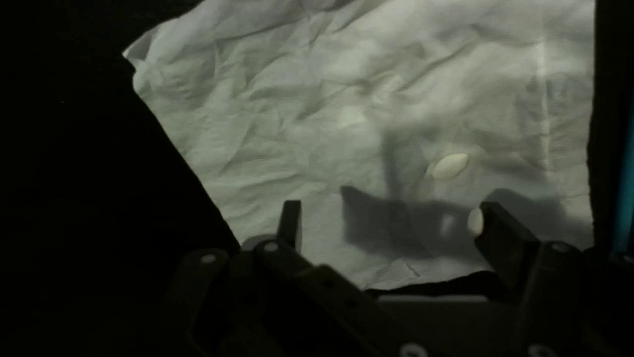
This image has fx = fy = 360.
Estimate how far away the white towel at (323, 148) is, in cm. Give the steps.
Actual span ≈ 21.3 cm
Endpoints: (177, 148), (586, 148)
Apparent span = 586 - 177 = 409 px
Distance from the camera = focal length · actual span / apparent span = 360 · 21.3 / 409 = 18.7 cm
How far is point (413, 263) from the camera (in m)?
0.231
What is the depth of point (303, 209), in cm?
21.8
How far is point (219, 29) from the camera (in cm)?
16.0
